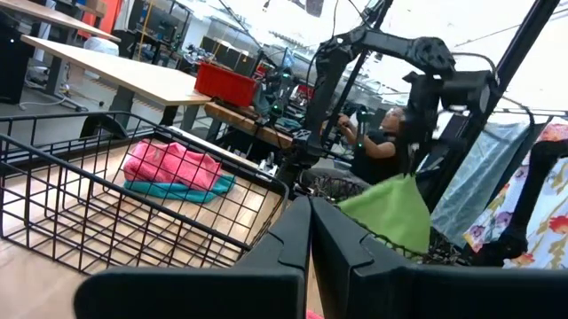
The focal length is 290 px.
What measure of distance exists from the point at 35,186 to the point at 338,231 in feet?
1.561

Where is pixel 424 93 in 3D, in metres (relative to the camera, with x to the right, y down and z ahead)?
(0.265, -0.131, 0.545)

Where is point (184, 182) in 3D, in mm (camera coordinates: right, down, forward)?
(-193, 40, 545)

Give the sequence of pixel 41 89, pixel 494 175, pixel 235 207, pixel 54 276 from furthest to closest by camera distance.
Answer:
1. pixel 41 89
2. pixel 494 175
3. pixel 235 207
4. pixel 54 276

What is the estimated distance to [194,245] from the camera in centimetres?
42.2

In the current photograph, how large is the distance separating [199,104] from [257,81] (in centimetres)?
55.2

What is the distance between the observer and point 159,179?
1.706ft

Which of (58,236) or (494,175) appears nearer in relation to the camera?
(58,236)

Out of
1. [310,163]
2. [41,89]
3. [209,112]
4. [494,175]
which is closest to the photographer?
[310,163]

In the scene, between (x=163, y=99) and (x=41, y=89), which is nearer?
(x=163, y=99)

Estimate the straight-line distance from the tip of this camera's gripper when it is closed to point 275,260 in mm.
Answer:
50

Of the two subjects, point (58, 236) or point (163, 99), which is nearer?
point (58, 236)

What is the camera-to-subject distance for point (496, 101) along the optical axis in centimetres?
70.9

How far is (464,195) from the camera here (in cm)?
281.2

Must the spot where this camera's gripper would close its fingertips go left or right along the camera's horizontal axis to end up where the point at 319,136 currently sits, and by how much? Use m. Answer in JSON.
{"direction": "right", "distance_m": 0.076}

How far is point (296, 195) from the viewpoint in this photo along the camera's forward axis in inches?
30.69

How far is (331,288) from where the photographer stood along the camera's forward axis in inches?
3.02

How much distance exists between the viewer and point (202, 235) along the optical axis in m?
0.454

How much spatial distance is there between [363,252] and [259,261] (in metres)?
0.024

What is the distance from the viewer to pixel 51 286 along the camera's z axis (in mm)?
274

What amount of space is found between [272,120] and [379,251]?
2008 millimetres

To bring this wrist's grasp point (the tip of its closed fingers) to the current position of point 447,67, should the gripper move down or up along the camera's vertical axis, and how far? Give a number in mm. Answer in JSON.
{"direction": "up", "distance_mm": 192}

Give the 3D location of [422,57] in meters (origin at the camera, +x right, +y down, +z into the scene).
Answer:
(0.262, -0.202, 0.547)

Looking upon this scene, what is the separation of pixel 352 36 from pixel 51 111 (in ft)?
10.990

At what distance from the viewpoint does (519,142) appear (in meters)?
2.565

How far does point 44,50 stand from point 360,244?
1845 millimetres

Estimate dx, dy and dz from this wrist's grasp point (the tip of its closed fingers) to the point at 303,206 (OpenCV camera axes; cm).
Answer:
(-0.4, -0.5, -1.6)
